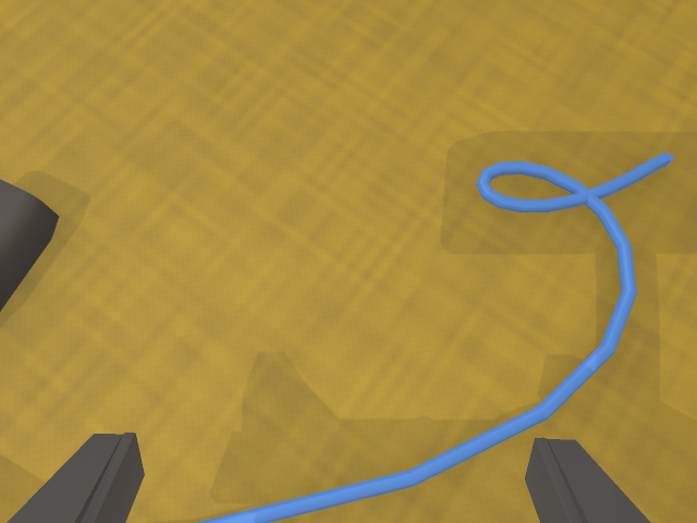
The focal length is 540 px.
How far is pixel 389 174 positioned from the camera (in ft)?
0.498

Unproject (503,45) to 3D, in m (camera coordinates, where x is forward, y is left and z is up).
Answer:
(0.168, -0.048, 0.067)

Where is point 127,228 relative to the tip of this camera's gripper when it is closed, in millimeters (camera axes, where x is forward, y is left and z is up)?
(54, 56, 41)

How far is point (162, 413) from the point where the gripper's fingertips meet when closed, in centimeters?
5.8

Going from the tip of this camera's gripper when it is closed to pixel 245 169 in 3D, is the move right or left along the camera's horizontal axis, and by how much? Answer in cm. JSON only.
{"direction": "left", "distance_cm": 2.7}

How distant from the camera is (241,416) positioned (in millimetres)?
129

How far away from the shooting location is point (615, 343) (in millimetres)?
135

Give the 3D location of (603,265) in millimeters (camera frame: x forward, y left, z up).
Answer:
(145, -68, -1)

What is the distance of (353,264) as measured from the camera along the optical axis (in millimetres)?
143

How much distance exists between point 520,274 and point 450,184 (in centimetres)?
3.1

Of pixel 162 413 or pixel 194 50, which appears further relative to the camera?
pixel 194 50

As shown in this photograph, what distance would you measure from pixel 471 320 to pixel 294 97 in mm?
81

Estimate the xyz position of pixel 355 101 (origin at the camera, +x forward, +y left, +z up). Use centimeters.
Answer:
(15.9, -0.2, 4.7)

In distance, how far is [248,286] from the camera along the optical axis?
0.458 feet

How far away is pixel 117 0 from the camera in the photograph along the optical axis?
168 millimetres

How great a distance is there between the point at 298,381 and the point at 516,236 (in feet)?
0.228

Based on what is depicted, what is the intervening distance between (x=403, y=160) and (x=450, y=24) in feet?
0.168

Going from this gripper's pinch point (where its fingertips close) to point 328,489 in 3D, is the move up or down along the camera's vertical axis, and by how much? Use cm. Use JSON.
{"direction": "down", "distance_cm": 2.1}

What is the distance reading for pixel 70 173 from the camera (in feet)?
0.486

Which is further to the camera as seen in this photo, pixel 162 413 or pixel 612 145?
pixel 612 145

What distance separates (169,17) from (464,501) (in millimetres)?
159

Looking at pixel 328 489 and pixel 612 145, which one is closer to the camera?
pixel 328 489

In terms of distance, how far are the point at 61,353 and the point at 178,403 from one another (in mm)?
32

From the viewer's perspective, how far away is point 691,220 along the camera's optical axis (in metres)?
0.151

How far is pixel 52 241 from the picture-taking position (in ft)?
0.465
